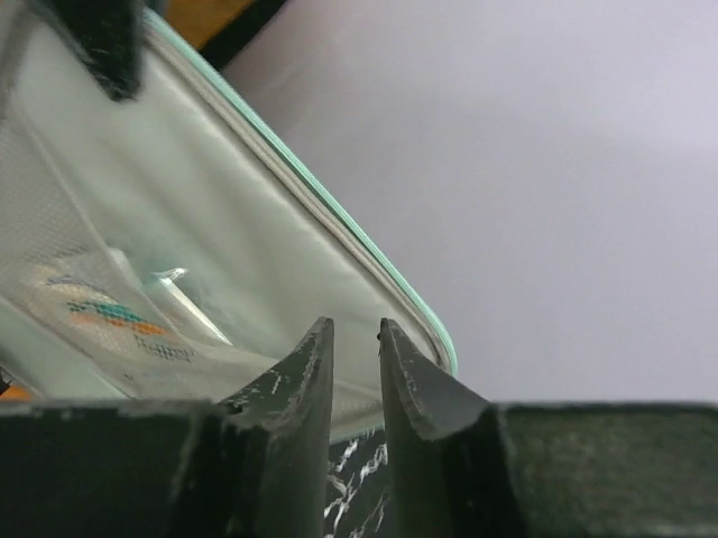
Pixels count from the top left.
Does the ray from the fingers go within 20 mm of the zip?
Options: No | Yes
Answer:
No
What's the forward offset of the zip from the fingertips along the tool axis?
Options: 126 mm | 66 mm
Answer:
66 mm
